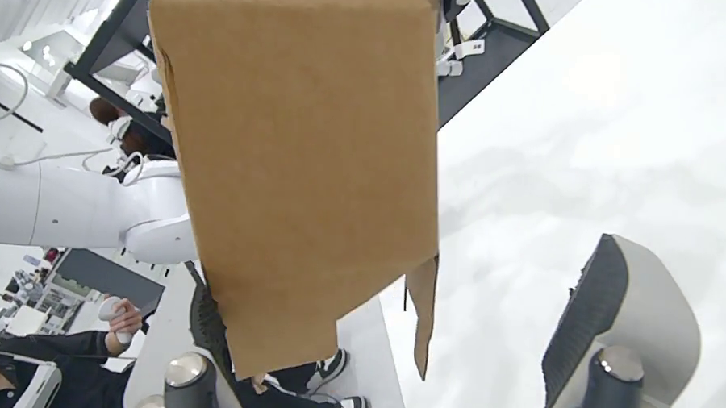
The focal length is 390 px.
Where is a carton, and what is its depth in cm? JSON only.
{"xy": [299, 119], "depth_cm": 10.8}
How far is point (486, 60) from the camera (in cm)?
102.9
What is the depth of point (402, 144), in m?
0.120
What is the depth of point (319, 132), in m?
0.111
